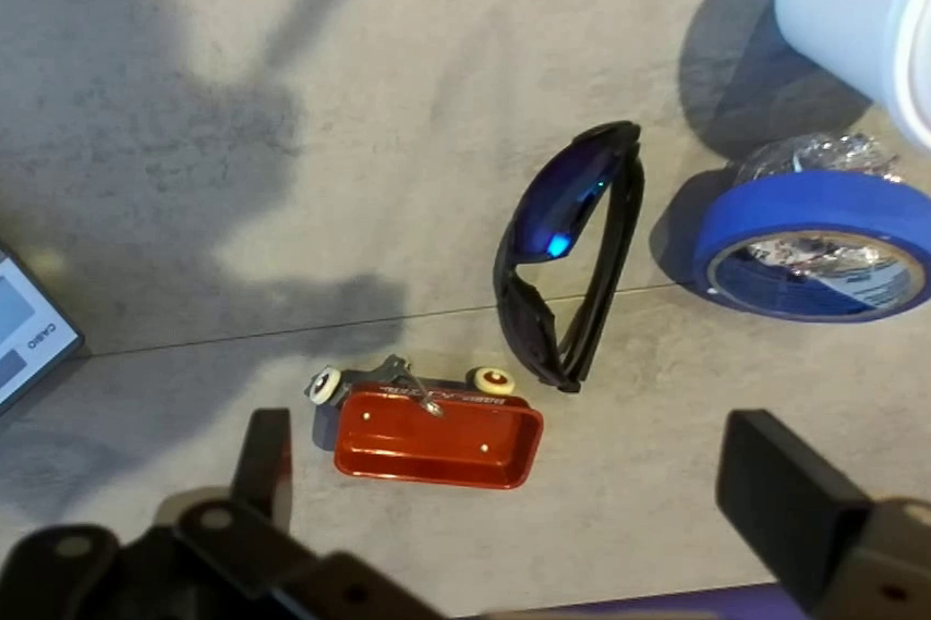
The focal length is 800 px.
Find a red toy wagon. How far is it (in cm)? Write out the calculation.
Position in the image: (425, 430)
Edges: (340, 412), (541, 431)
Size in pixels = √((541 - 340)² + (431 - 412)²) = 202 px
Actual size ≈ 10.2 cm
Depth = focal length × actual size / size in pixels = 800 × 10.2 / 202 = 40.4 cm
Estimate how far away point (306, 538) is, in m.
0.48
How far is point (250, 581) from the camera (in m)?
0.10
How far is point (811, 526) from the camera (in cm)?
12.9
